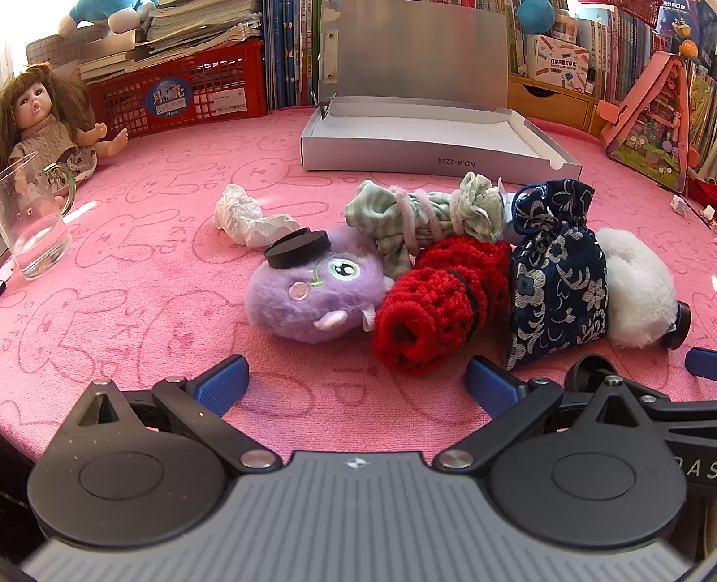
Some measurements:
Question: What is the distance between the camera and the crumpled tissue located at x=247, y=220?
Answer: 21.8 centimeters

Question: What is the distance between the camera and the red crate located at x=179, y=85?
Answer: 46.1 centimeters

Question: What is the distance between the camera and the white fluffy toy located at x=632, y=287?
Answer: 14.7 centimeters

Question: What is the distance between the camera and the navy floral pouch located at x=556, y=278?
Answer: 14.2 centimeters

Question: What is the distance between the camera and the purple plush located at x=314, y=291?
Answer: 14.7 centimeters

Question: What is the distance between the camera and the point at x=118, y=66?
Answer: 39.4 centimeters

